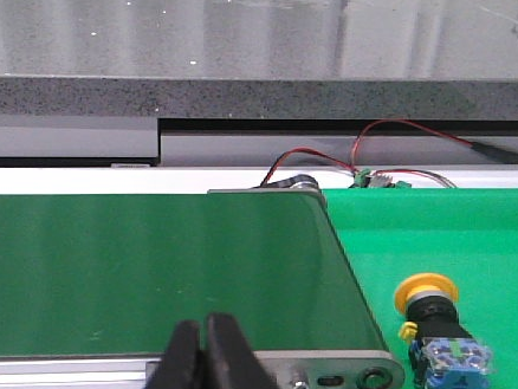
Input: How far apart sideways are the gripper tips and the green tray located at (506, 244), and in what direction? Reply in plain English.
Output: About 236 millimeters right.
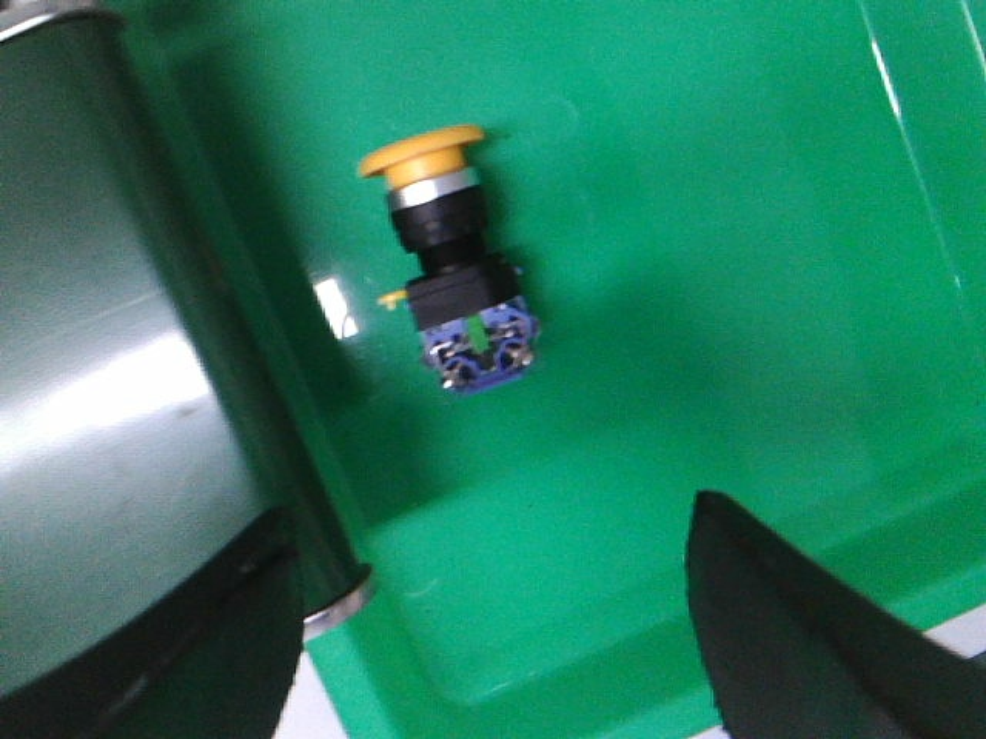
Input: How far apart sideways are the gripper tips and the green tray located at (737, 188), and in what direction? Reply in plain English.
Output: About 79 millimeters right.
